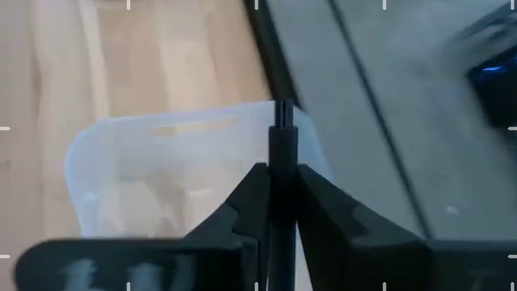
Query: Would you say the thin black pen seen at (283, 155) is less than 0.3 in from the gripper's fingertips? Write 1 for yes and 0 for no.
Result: 0
